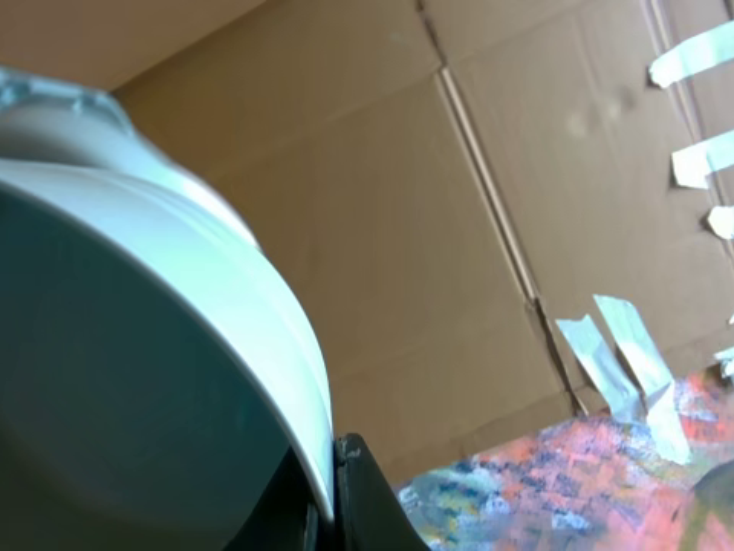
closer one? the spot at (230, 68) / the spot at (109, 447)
The spot at (109, 447)
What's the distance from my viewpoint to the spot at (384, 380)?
About 0.820 metres
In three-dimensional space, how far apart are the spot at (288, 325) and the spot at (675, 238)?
About 0.864 metres
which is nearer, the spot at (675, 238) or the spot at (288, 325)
The spot at (288, 325)
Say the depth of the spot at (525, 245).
About 0.788 metres
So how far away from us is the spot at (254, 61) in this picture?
About 0.714 metres
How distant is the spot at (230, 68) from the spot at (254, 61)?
About 0.037 metres
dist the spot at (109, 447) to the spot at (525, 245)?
About 0.740 metres
